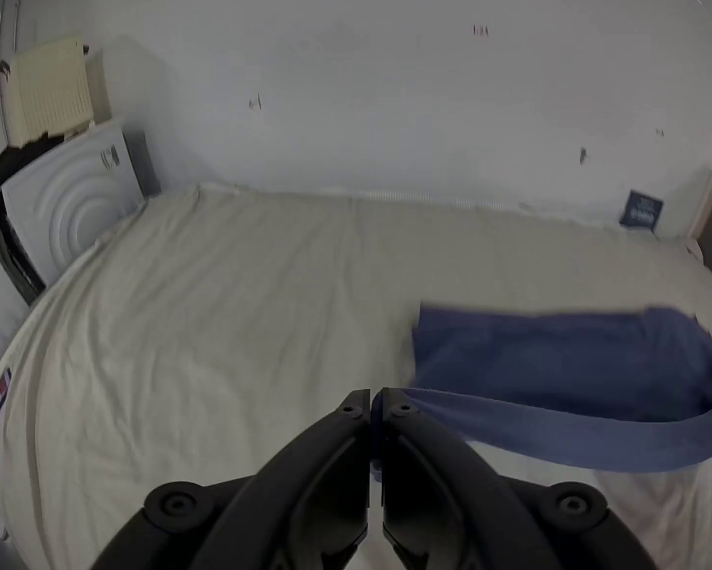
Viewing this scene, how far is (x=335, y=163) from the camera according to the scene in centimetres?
81.5

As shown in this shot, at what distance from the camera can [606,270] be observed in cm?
37.1

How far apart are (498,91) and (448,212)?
39.9 centimetres

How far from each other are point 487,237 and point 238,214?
504mm

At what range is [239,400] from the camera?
0.270 meters

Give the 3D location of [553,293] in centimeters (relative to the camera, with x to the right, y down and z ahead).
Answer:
(29.6, 1.7, 34.9)

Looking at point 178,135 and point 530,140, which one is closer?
point 530,140

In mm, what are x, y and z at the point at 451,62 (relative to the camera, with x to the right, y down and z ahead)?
(236, -562, 524)

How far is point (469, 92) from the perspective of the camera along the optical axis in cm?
56.6

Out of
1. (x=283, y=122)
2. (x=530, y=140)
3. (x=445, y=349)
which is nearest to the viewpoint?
(x=445, y=349)

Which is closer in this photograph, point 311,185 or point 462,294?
point 462,294

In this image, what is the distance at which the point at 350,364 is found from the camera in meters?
0.298

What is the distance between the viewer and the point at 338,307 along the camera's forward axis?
35.9cm

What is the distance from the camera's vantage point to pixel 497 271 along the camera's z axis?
39.1 cm

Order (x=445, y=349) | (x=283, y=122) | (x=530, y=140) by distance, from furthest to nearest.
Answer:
1. (x=283, y=122)
2. (x=530, y=140)
3. (x=445, y=349)

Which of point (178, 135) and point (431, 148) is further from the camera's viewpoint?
point (178, 135)

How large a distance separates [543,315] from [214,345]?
1.424 ft

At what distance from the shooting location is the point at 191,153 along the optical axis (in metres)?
0.912

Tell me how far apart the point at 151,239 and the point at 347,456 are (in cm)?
64.6

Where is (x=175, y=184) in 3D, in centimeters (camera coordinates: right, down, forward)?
(-82.8, -44.2, 104.3)

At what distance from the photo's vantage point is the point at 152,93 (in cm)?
74.0

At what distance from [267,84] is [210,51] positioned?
0.265 meters

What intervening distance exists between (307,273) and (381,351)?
0.556 ft
